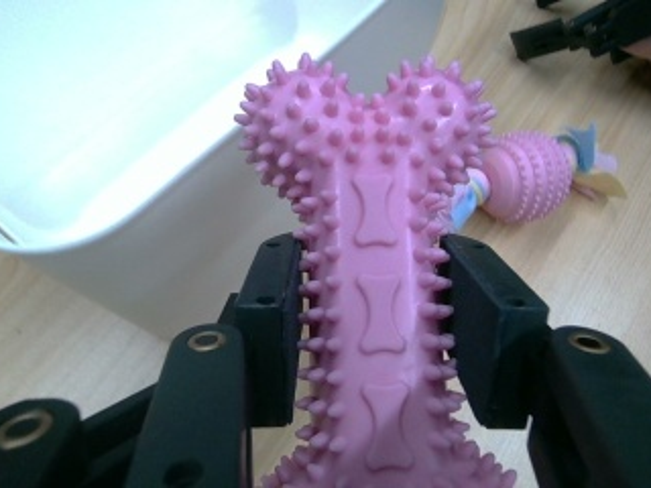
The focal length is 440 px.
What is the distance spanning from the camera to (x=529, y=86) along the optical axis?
1.140ft

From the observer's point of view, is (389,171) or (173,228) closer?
(389,171)

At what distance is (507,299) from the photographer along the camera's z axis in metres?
0.072

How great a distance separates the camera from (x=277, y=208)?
0.202 metres

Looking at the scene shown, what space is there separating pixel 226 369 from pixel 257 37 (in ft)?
1.106

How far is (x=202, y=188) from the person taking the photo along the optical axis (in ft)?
0.471

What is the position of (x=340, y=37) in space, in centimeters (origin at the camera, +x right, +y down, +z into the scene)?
(0.6, -7.5, 16.0)

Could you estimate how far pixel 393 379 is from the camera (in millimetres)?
74

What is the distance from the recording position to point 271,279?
3.21 inches

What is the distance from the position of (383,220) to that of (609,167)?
27.6cm

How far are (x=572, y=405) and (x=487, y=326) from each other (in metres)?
0.018

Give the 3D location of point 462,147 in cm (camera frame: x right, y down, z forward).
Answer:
(2.9, -2.1, 9.5)

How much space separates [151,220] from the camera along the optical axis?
0.135 metres

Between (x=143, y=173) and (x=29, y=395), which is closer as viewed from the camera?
(x=29, y=395)

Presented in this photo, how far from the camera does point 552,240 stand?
0.292m

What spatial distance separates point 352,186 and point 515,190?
0.200 m

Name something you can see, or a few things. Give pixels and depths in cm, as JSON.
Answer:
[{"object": "pink spiky bone", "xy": [375, 295], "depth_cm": 7.9}]

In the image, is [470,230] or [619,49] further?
[619,49]
